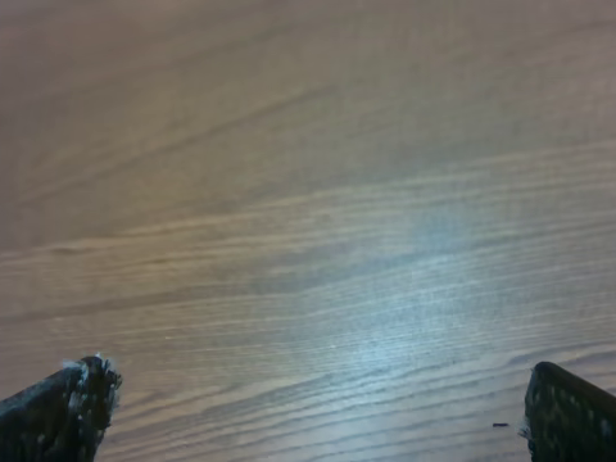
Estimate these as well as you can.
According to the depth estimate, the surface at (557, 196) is 33 centimeters from the camera.
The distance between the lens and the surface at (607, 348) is 29 centimeters.
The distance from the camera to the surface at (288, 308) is 37 centimeters.
